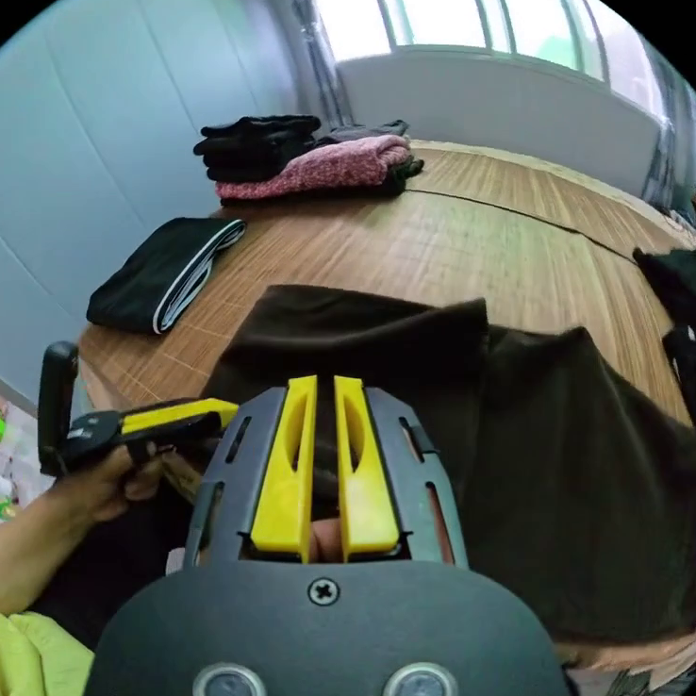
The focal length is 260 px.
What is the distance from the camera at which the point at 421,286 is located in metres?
0.439

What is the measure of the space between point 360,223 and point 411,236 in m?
0.139

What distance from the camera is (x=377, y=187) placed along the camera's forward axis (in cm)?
68.5

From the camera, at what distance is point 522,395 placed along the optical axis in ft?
0.858

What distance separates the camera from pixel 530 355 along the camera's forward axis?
11.01 inches

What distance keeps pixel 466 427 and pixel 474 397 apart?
0.035m

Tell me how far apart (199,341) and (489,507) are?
1.653 feet

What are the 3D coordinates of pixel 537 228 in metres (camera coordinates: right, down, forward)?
(0.468, -0.314, 0.541)

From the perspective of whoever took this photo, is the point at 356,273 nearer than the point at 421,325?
No

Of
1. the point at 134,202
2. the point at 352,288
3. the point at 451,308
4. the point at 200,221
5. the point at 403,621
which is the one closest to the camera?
the point at 403,621

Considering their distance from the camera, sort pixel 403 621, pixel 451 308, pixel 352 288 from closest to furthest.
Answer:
pixel 403 621 → pixel 451 308 → pixel 352 288

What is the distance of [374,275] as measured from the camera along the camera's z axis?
0.473m

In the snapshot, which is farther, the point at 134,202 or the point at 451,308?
the point at 134,202

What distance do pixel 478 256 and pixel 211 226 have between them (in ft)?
2.140

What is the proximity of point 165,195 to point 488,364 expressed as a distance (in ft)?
5.802

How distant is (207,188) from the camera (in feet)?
4.641

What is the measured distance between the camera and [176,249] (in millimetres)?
580

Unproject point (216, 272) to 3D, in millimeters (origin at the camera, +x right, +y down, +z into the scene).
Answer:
(-317, -196, 596)

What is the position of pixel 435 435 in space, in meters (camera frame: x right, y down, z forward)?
(0.088, 0.084, 0.246)

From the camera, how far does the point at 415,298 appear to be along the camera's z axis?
16.58 inches

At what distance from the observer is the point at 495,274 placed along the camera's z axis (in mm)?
439

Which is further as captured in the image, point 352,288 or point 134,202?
point 134,202

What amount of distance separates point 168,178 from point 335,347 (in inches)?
65.36
